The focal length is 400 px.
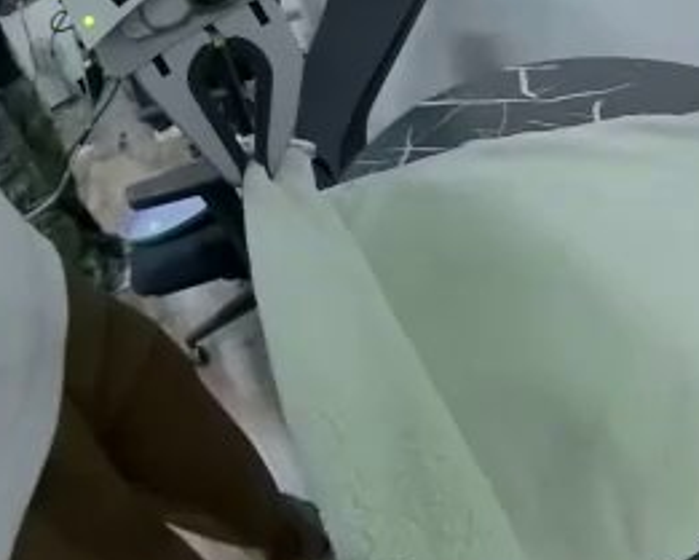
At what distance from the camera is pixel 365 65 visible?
2.523 ft

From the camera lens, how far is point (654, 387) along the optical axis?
153mm

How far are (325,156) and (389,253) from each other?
0.686 meters

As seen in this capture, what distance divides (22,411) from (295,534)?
62.1cm

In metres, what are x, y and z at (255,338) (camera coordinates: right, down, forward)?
(-0.287, 0.173, 1.210)

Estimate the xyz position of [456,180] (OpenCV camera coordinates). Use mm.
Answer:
(80, -77, 306)

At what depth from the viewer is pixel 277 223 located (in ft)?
0.711

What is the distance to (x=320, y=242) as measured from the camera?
0.208 meters

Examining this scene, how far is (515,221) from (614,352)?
0.374ft

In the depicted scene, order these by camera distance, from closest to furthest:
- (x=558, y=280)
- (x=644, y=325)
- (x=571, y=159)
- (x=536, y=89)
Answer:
(x=644, y=325)
(x=558, y=280)
(x=571, y=159)
(x=536, y=89)

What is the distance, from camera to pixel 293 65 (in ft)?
0.813

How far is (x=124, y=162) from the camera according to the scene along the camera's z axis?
2822 mm

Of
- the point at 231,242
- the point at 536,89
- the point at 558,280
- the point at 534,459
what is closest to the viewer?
the point at 534,459

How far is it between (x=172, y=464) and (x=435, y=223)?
0.340 meters

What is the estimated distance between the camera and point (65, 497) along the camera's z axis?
0.571 feet

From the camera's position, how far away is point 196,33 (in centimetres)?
22.8

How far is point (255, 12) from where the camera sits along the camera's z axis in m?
0.231

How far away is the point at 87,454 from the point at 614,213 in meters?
0.374

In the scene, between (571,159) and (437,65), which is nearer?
(571,159)

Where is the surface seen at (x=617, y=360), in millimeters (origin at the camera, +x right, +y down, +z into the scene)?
(128, 33, 168)

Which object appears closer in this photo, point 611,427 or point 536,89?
point 611,427

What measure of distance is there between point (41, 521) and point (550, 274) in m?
0.304

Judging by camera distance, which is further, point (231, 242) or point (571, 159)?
point (231, 242)
